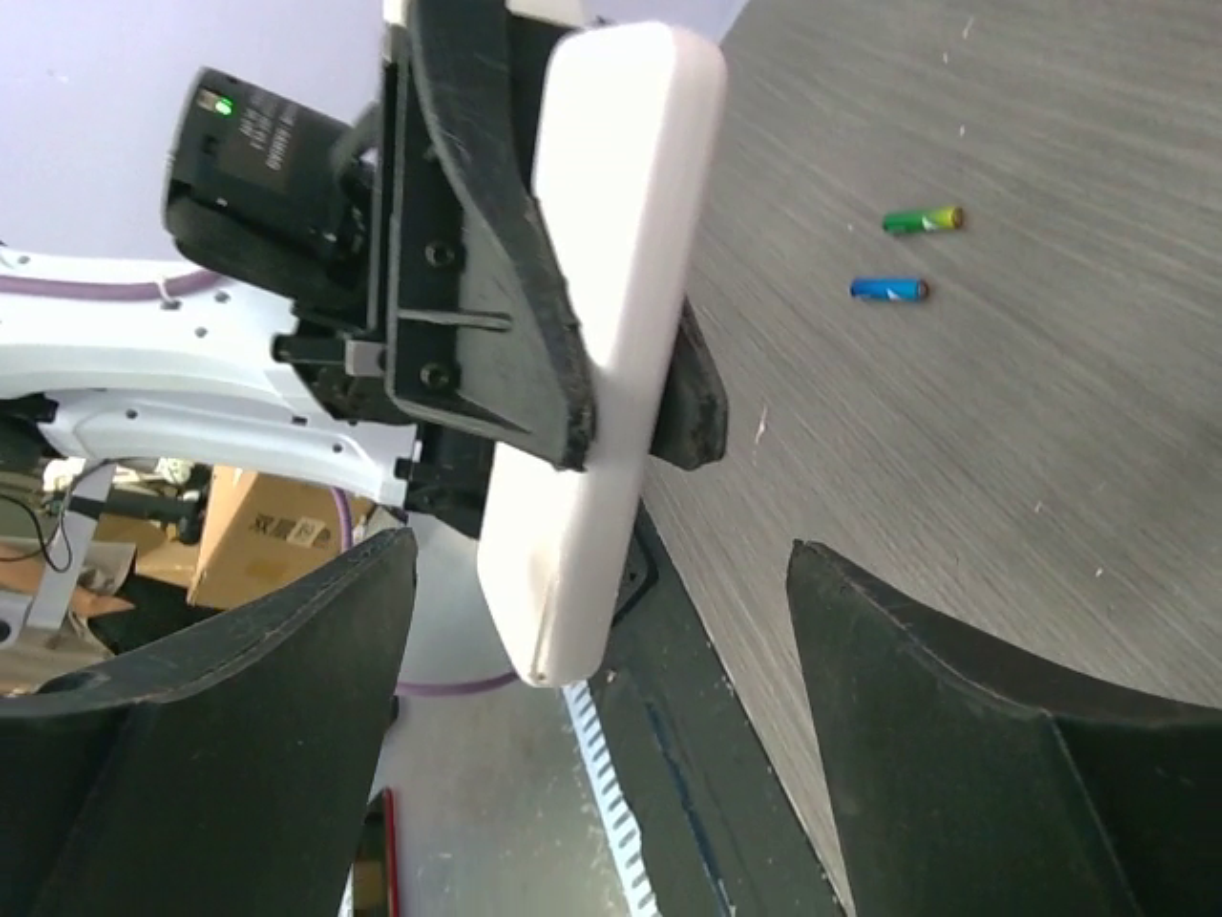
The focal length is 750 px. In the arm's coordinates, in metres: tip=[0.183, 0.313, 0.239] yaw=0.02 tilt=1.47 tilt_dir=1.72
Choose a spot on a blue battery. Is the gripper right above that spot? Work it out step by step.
Blue battery: pixel (867, 287)
Spot straight below the gripper: (600, 548)
Offset right in the image ≈ -0.035 m (as if seen from straight overhead; perspective puts the point's pixel right of the landing spot)
Offset up in the image ≈ 0.219 m
Image right, in the arm's axes = (cos(yaw), sin(yaw)) = (cos(0.02), sin(0.02)) = (1.000, 0.020)
Image up, in the arm's axes = (-sin(yaw), cos(yaw)) = (-0.020, 1.000)
Move = offset right * image right + offset up * image up = -0.035 * (1.000, 0.020) + 0.219 * (-0.020, 1.000) = (-0.039, 0.218) m
New position = tip + move = (0.183, 0.313) + (-0.039, 0.218) = (0.144, 0.531) m
Length of the move = sqrt((-0.039)^2 + 0.218^2) = 0.221 m
Lined up (within 0.02 m)? 0.221 >= 0.02, so no
